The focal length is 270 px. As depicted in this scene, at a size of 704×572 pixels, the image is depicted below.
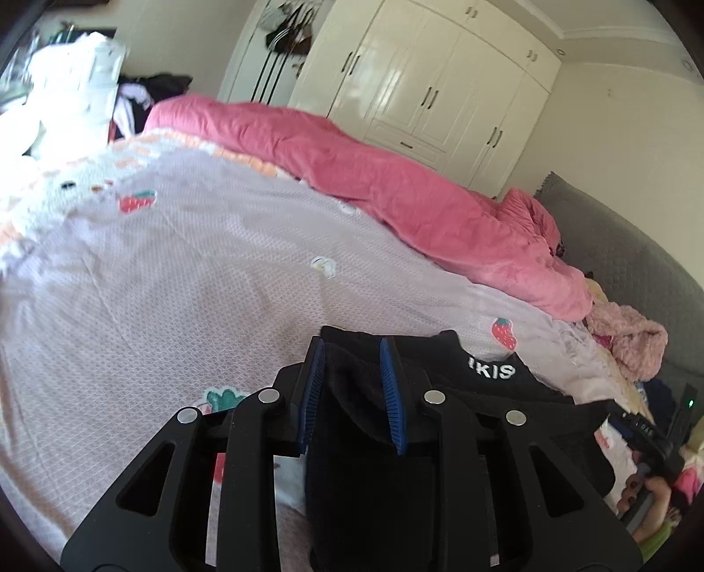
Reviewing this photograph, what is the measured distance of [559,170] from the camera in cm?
182.9

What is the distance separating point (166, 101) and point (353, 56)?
6.543 ft

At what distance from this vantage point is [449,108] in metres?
2.103

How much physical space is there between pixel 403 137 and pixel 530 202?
1.632 meters

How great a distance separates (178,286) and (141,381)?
0.332 feet

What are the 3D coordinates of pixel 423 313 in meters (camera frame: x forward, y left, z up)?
(0.351, -0.095, -0.043)

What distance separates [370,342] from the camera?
0.824ft

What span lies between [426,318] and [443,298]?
2.94 inches

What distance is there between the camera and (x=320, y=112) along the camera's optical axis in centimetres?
214.8

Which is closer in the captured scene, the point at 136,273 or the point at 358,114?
the point at 136,273

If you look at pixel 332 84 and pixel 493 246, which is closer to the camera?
pixel 493 246

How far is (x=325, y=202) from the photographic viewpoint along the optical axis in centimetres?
47.4

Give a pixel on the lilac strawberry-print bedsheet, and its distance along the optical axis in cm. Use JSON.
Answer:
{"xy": [175, 273], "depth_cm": 22.1}

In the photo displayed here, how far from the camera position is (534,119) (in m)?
2.046

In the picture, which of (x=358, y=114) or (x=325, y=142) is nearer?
(x=325, y=142)

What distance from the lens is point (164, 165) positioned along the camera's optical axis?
1.209 feet

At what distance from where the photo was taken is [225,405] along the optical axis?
161 mm

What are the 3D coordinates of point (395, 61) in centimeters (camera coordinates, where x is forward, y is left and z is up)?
(184.6, -40.1, 198.8)
